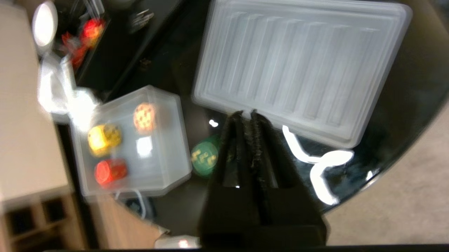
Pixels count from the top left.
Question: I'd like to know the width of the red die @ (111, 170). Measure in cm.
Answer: 5.0

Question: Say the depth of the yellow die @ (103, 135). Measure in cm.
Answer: 51.6

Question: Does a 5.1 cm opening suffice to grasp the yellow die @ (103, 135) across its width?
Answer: no

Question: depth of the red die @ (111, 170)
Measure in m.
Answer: 0.512

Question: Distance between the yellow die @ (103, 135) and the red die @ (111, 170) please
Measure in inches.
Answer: 3.3

